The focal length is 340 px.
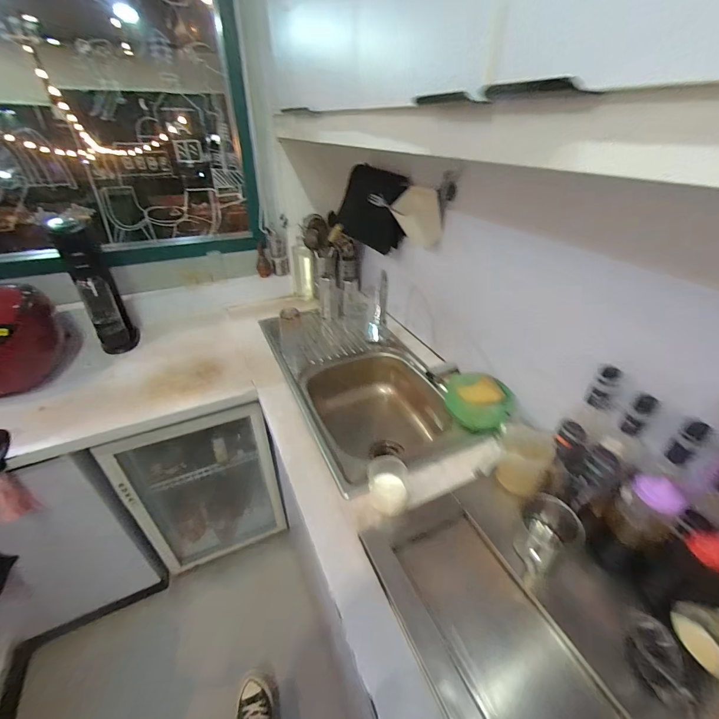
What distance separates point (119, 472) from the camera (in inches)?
40.72

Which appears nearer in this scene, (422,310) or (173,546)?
(422,310)

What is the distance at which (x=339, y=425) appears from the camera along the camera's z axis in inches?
45.09

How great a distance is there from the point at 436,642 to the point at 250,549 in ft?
4.022

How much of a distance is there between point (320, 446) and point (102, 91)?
128.0cm

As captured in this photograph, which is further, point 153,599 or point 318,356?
point 153,599

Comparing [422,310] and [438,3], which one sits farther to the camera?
[422,310]

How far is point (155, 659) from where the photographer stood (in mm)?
1367

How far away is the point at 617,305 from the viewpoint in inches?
25.59

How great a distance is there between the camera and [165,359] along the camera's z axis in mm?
1326

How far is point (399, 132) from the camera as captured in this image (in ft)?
1.923

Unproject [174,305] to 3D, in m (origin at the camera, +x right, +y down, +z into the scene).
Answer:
(-0.744, -0.216, 1.349)

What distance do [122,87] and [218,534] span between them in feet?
5.457

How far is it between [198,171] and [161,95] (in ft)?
0.766

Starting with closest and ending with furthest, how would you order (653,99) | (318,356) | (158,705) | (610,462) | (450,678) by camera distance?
(653,99)
(450,678)
(610,462)
(318,356)
(158,705)

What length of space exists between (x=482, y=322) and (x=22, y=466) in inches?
49.48

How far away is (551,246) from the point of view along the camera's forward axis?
0.725 meters

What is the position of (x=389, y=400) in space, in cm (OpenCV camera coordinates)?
(10.8, 14.5, 119.1)

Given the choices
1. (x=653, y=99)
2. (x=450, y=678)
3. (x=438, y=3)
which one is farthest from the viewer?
(x=438, y=3)

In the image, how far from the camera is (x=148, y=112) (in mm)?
1116

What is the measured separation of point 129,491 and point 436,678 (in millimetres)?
1039

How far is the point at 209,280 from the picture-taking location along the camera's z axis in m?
1.408

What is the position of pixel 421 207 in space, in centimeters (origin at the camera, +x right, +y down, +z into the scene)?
(17.3, -42.6, 94.4)
